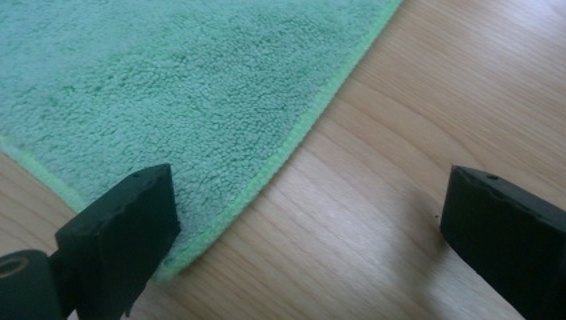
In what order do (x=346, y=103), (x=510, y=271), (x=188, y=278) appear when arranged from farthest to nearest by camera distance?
(x=346, y=103)
(x=188, y=278)
(x=510, y=271)

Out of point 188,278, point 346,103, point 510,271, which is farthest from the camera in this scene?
point 346,103

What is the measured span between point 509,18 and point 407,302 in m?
0.142

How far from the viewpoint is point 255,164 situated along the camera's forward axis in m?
0.097

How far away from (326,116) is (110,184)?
80 mm

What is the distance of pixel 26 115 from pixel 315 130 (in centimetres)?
10.3

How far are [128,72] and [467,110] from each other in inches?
5.31

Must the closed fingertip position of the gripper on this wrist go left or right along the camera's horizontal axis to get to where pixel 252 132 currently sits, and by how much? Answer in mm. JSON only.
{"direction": "left", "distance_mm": 19}

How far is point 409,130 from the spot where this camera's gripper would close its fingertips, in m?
0.045

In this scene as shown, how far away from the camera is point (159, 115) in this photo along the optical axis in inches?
4.00

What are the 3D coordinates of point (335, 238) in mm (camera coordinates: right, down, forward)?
(18, 27, 99)

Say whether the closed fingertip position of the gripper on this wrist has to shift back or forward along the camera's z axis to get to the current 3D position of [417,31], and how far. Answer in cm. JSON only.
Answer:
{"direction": "forward", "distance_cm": 2.3}

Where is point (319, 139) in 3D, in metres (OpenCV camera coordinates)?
(0.014, -0.008, 0.112)

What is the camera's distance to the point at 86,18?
12.0cm

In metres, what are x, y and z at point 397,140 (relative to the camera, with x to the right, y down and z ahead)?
(0.045, -0.007, 0.113)

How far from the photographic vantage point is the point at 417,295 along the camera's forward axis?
0.092 metres

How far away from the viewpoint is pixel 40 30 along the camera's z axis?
116 millimetres

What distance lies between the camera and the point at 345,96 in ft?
0.394

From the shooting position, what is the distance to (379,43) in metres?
0.132

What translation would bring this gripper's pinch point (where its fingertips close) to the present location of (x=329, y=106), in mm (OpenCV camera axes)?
(10, -28, 5)

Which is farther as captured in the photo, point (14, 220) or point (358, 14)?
point (358, 14)

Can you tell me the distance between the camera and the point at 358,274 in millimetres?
94

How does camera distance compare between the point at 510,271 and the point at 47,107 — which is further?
the point at 47,107

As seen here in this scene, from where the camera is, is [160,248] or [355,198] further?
[355,198]

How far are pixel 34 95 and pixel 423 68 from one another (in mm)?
154

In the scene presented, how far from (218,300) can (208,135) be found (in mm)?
53

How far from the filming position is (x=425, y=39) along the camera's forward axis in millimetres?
133
